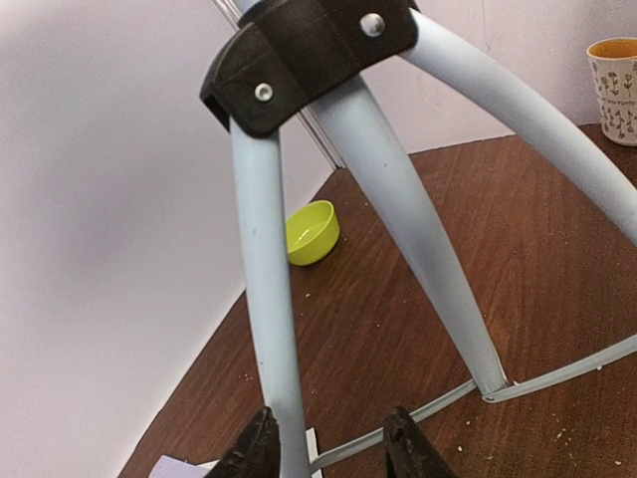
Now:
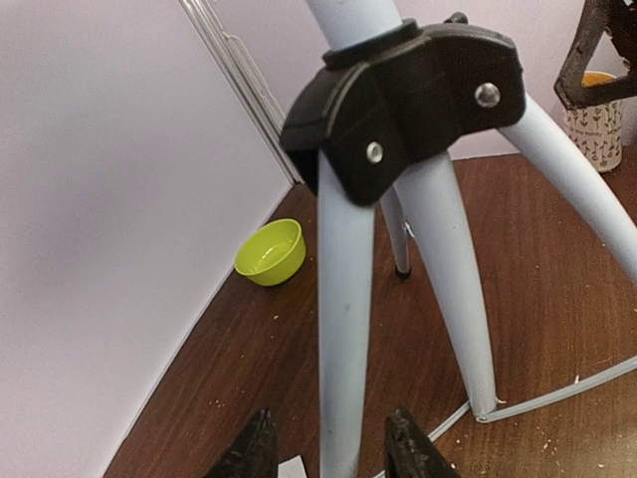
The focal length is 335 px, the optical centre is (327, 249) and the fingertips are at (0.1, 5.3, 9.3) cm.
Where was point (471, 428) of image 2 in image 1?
[481, 409]
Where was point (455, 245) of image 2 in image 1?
[389, 183]
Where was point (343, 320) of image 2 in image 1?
[251, 243]
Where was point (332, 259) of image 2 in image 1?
[238, 188]
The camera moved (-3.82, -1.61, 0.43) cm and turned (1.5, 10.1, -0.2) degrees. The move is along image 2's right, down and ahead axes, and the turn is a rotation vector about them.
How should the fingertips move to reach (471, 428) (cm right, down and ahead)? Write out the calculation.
Match in image 1: (481, 409)
Lens distortion: large, but it mostly cancels out here
With the camera's turn undone = (481, 409) rotated by (-1.5, -10.1, 0.2) degrees = (415, 410)
Disparity in x = 415 - 471 = -56 px
Pixels from centre = 415 - 327 = 88 px
Depth = (focal length * move right - pixels from centre * move ahead) / disparity = (335 * (-3.82) - 88 * 0.43) / (-56) = (-1279.7 - 37.84) / (-56) = -1317.54 / (-56) = 23.5 cm
Right of the camera: about 12.0 cm
Down from the camera: about 14.9 cm
From the fingertips = (right, down, depth) - fingertips = (12.0, 14.9, 23.5) - (0.1, 5.3, 9.3) = (11.9, 9.6, 14.2) cm
Between the fingers? no
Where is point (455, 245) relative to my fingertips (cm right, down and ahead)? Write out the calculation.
Match in image 1: (389, 183)
Lens distortion: small
With the camera's turn undone = (389, 183) rotated by (-1.5, -10.1, 0.2) degrees = (329, 193)
Disparity in x = 329 - 455 = -126 px
Pixels from centre = 329 - 327 = 2 px
Depth = (focal length * move right - pixels from centre * move ahead) / disparity = (335 * (-3.82) - 2 * 0.43) / (-126) = (-1279.7 - 0.86) / (-126) = -1280.56 / (-126) = 10.2 cm
Right of the camera: about 4.1 cm
Down from the camera: about -0.1 cm
From the fingertips = (right, down, depth) - fingertips = (4.1, -0.1, 10.2) - (0.1, 5.3, 9.3) = (4.0, -5.4, 0.9) cm
Between the fingers? no
